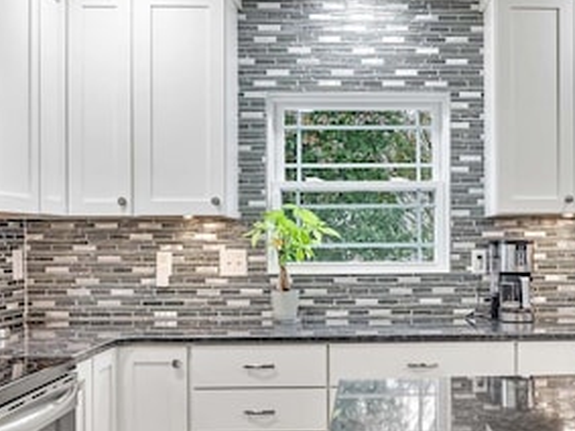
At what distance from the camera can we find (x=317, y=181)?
13.4 feet

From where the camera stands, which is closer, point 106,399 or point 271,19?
point 106,399

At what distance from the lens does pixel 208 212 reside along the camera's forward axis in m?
3.70

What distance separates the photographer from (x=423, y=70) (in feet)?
13.0

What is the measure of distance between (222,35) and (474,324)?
1680 mm

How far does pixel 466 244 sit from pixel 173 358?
1464mm

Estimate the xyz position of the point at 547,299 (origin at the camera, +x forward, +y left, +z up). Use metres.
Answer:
(3.81, -1.24, -0.40)

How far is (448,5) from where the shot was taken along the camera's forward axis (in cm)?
395

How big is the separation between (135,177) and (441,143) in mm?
1457

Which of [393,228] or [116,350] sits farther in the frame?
[393,228]

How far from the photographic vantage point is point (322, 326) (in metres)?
3.65

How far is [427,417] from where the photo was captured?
1.62 metres

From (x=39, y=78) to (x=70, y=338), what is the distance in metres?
1.03

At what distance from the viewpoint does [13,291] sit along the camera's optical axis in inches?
153

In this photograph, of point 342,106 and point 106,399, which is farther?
point 342,106

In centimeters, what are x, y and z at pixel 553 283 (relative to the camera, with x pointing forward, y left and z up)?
(381, -127, -32)

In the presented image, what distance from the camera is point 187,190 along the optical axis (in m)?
3.71

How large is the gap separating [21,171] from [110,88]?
0.66 m

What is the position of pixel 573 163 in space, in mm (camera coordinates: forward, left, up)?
(3545, -1269, 232)

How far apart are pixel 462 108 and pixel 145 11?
4.93 ft

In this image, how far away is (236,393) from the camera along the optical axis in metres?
3.40
